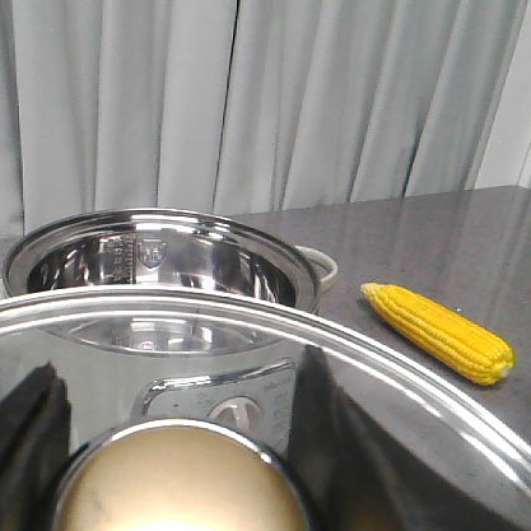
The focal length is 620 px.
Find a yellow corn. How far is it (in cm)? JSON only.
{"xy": [460, 343], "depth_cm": 59.4}
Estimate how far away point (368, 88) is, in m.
0.970
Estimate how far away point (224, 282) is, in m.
0.560
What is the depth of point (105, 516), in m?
0.091
